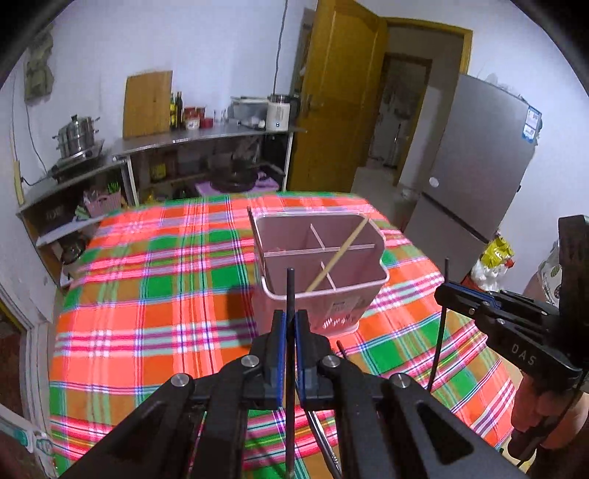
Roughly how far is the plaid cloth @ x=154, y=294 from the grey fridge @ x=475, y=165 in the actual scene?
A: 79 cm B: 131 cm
B
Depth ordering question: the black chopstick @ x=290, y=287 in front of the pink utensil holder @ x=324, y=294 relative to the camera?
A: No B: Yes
B
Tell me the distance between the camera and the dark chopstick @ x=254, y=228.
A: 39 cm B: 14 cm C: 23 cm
C
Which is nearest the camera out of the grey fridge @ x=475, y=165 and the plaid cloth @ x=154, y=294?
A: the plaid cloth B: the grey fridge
A
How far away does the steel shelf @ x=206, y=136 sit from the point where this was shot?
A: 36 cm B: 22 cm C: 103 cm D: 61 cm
C
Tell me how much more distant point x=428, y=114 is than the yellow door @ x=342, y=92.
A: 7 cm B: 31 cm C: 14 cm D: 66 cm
D
